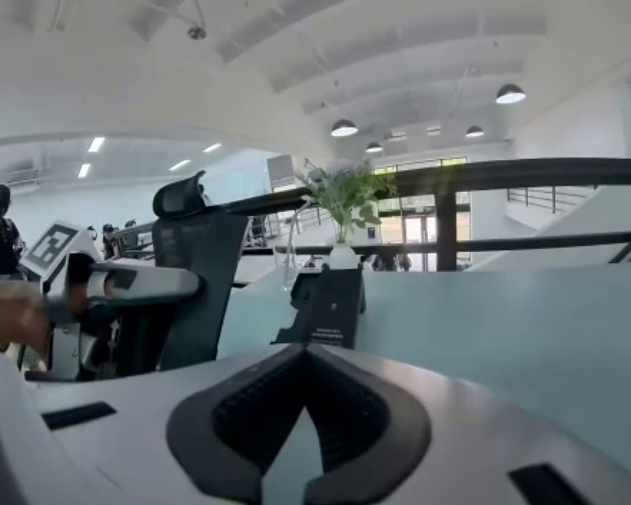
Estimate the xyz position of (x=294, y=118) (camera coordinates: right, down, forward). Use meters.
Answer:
(-0.527, -3.362, 4.783)

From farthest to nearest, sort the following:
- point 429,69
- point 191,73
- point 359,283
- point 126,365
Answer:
point 429,69, point 191,73, point 359,283, point 126,365

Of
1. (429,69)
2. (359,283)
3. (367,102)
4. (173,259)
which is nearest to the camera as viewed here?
(359,283)

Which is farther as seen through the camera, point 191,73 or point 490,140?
point 490,140

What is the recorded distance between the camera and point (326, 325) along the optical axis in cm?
29.1

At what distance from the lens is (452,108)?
4.333 meters

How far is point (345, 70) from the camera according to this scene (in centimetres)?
351.0

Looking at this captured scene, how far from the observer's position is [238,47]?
2585 mm

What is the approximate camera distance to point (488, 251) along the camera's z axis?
0.548 m

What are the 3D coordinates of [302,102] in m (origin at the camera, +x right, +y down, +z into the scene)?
(-0.301, -3.682, 4.568)

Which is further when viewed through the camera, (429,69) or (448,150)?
(448,150)

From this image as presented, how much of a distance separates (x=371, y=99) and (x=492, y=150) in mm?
3914

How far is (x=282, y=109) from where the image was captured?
4.406m

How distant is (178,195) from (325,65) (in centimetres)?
436.4

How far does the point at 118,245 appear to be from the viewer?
1.941 metres

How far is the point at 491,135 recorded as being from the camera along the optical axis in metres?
4.529

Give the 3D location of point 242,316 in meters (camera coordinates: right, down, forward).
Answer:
(-0.170, 0.153, 0.483)

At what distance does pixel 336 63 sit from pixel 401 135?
3053 mm

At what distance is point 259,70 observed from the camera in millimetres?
3386

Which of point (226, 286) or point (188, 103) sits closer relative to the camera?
point (226, 286)

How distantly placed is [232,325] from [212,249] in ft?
1.023

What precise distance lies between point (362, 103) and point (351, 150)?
1875 millimetres

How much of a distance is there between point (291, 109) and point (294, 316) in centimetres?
558.3
